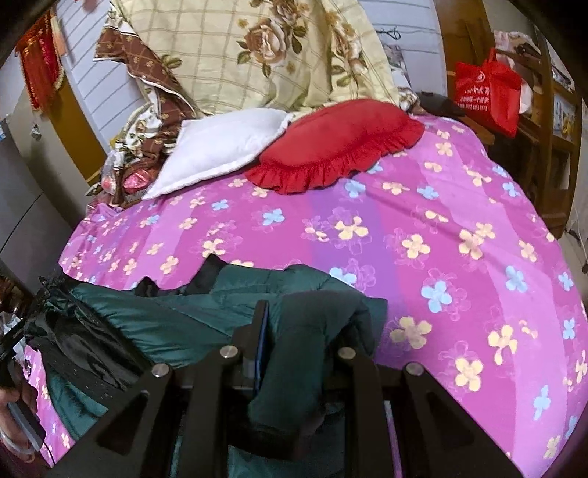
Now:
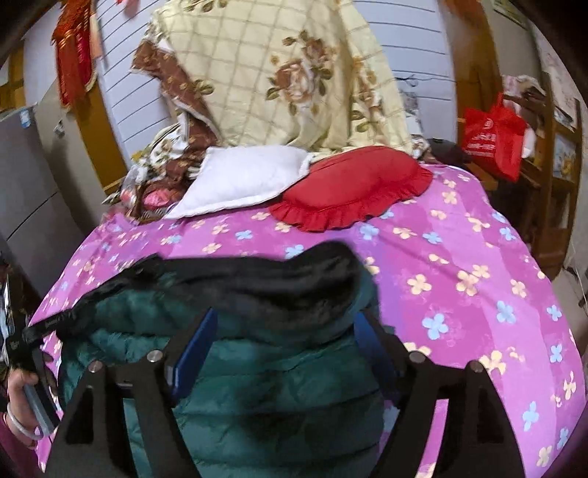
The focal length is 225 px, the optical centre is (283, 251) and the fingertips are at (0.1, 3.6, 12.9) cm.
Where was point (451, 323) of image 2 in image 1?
[454, 292]
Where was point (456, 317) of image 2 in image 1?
[460, 284]
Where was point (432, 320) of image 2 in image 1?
[433, 288]
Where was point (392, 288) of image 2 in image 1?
[384, 251]
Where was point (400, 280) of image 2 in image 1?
[394, 242]
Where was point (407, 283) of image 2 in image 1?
[401, 245]
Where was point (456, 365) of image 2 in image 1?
[461, 345]
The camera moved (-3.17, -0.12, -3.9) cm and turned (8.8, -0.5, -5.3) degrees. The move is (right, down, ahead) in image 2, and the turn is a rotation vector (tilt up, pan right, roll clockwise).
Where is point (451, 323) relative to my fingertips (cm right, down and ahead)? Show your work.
In image 1: (454, 292)
Lens distortion: too large to triangulate
Depth ~ 22.7 cm
Right of the camera ~ 22.3 cm
Down from the camera ~ 9.6 cm
Offset = (right, down, depth) - fingertips = (22.3, 9.6, 22.7) - (0.1, 3.6, 12.9) = (22.2, 6.0, 9.8) cm
Between the fingers? no
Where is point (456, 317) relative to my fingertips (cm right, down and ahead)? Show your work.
In image 1: (460, 284)
Lens distortion: too large to triangulate
Depth ~ 23.1 cm
Right of the camera ~ 23.7 cm
Down from the camera ~ 9.0 cm
Offset = (right, down, depth) - fingertips = (23.7, 9.0, 23.1) - (0.1, 3.6, 12.9) = (23.6, 5.4, 10.2) cm
Between the fingers? no
